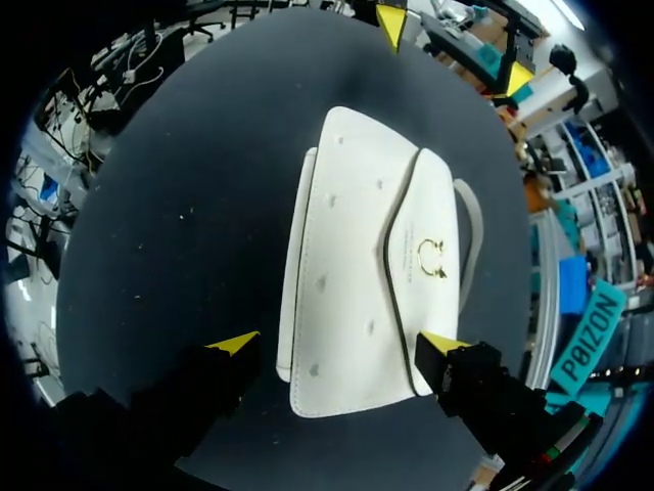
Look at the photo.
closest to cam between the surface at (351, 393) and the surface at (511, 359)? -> The surface at (351, 393)
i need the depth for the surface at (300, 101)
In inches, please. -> 7.5 inches
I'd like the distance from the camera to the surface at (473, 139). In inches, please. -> 11.8 inches
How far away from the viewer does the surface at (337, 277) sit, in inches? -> 4.4 inches
